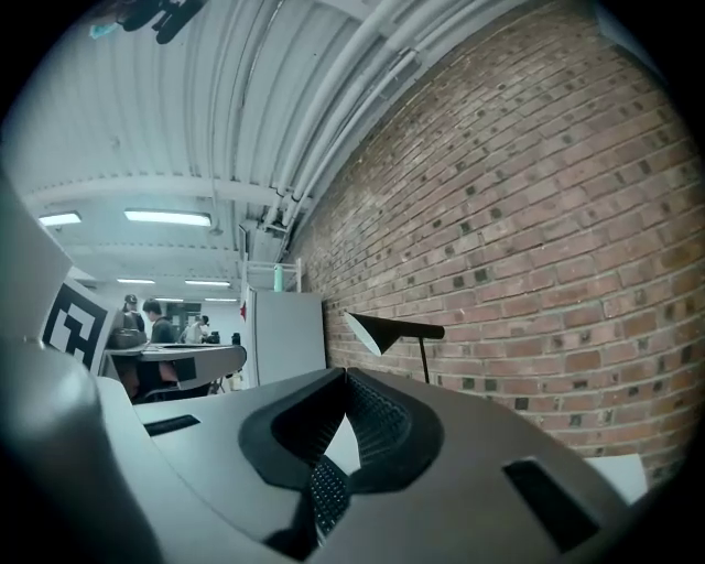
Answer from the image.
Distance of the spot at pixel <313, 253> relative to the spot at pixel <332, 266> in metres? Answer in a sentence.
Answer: The actual distance between the spot at pixel <332, 266> and the spot at pixel <313, 253> is close to 0.47 meters.
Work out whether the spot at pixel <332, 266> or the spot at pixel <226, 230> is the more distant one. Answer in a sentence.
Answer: Of the spot at pixel <332, 266> and the spot at pixel <226, 230>, the one sitting further away is the spot at pixel <226, 230>.
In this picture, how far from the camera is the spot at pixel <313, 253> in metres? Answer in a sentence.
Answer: The estimated depth of the spot at pixel <313, 253> from the camera is 1.66 meters.
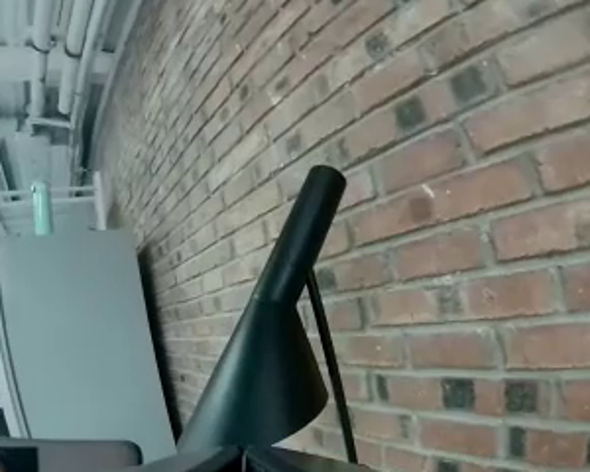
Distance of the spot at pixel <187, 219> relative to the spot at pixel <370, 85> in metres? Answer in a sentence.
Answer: The actual distance between the spot at pixel <370, 85> and the spot at pixel <187, 219> is close to 0.60 meters.
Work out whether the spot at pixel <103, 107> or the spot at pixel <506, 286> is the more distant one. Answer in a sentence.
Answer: Of the spot at pixel <103, 107> and the spot at pixel <506, 286>, the one sitting further away is the spot at pixel <103, 107>.
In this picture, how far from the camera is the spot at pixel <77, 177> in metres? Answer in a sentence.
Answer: The estimated depth of the spot at pixel <77, 177> from the camera is 2.16 meters.
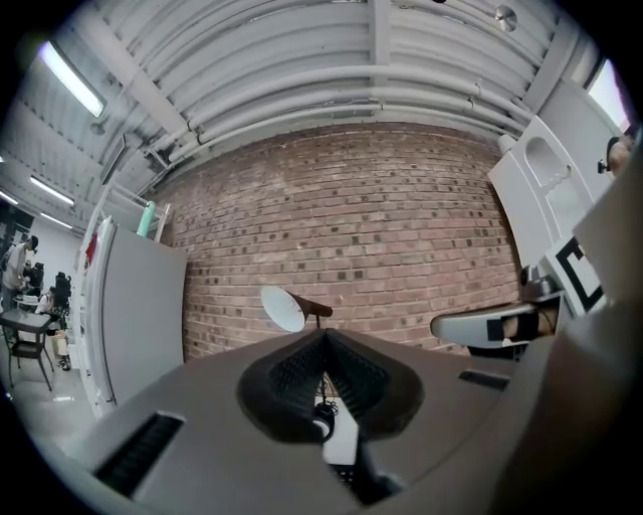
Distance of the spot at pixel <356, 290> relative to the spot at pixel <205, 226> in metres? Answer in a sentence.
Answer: The actual distance between the spot at pixel <205, 226> and the spot at pixel <356, 290> is close to 1.09 meters.
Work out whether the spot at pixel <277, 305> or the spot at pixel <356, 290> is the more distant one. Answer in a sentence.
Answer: Of the spot at pixel <277, 305> and the spot at pixel <356, 290>, the one sitting further away is the spot at pixel <356, 290>.
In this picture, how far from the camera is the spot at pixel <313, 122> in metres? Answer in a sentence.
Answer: The estimated depth of the spot at pixel <313, 122> from the camera is 1.07 meters.
